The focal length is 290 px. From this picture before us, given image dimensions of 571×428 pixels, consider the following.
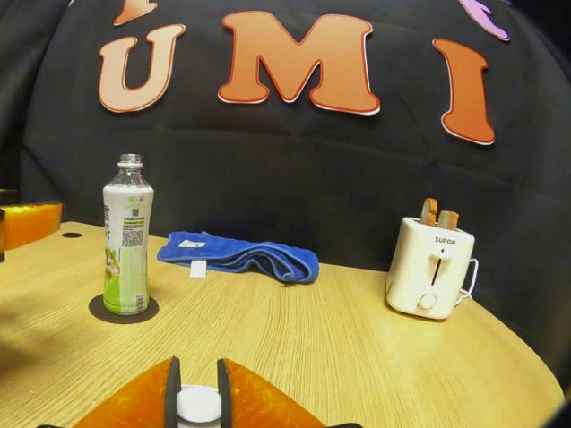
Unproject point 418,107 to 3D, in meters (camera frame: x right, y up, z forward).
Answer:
(0.332, 0.279, 0.577)

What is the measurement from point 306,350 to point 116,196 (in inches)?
12.09

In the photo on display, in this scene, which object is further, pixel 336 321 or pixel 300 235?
pixel 300 235

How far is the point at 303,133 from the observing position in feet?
2.115

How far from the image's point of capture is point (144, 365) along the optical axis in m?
0.217

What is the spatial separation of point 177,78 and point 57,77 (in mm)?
531

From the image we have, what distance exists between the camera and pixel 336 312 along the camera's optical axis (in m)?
0.441

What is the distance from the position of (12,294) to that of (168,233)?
489mm

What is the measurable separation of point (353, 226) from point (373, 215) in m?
0.058

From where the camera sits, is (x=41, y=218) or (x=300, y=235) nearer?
(x=41, y=218)

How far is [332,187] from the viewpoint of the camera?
2.172 feet

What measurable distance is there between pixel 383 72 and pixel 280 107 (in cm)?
27.9

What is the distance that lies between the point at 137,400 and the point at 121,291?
0.865 ft

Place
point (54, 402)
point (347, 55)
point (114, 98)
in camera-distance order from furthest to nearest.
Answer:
point (114, 98)
point (347, 55)
point (54, 402)

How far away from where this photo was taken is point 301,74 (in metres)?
0.615

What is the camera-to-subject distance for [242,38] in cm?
60.9

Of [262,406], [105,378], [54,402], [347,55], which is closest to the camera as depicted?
[262,406]

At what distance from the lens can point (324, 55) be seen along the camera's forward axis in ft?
1.953

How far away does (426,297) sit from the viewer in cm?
41.7

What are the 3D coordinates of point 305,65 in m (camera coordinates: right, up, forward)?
(0.077, 0.401, 0.609)

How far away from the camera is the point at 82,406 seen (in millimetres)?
133

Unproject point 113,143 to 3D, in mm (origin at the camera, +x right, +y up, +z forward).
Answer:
(-482, 248, 700)

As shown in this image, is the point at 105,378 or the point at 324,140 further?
the point at 324,140
